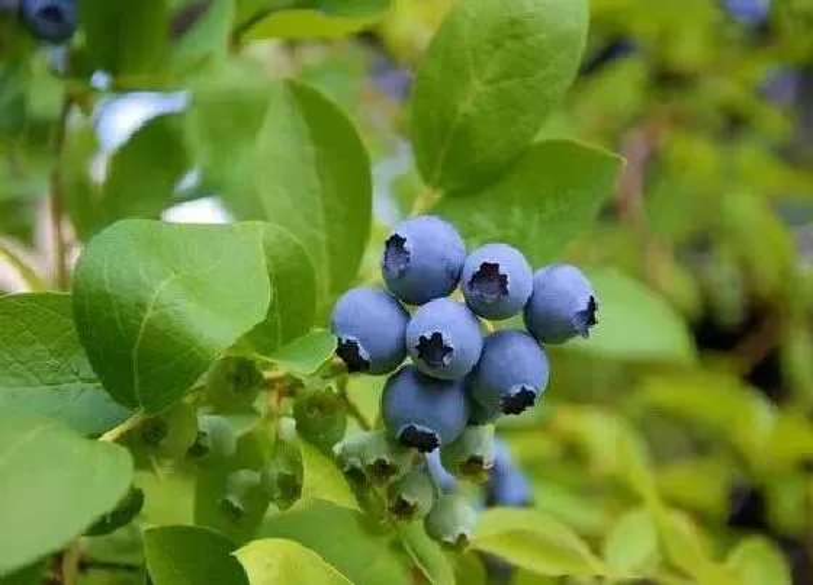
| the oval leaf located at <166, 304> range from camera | 28.9 cm |
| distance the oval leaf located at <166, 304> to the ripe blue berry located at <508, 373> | 5.5 cm |
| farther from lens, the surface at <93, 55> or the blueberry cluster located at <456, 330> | the surface at <93, 55> |
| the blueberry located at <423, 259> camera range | 31.1 cm |
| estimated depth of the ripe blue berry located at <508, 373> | 30.7 cm |
